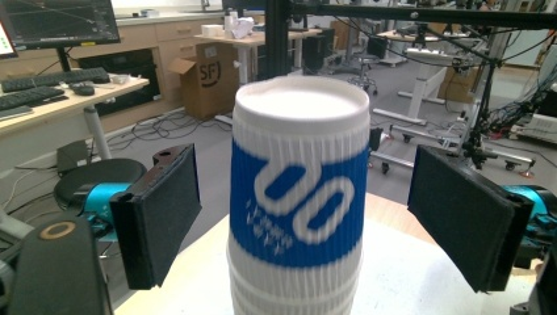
Prompt: Determine whether the top cup at (298, 197) is narrower than 11 centimeters. Reply YES or NO.
Response: YES

Prompt: Measure the top cup at (298, 197) for me, longest side. Answer in cm.
Response: At full length, the top cup at (298, 197) measures close to 9.2 centimeters.

Prompt: For this image, determine the depth of the top cup at (298, 197). Answer in cm.
Response: Along the camera's viewing axis, the top cup at (298, 197) is 11.4 centimeters out.

